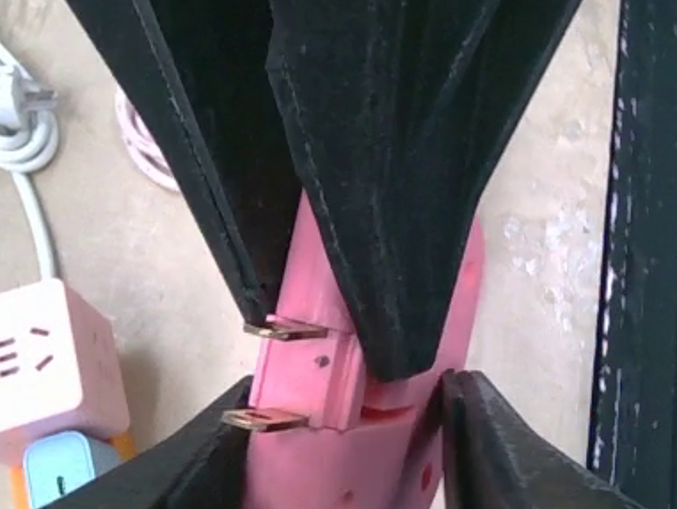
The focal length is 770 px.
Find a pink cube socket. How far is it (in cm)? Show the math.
Location: (25, 369)
Endpoints: (0, 294), (38, 436)
Size in pixels = sqrt((38 - 0)^2 + (436 - 294)^2) = 147 px
Actual size ≈ 6.2 cm
Distance = focal length * actual size / size in pixels = 770 * 6.2 / 147 = 32.5 cm
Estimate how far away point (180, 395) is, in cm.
39.8
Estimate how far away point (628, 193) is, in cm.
44.4
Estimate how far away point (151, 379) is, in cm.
40.0
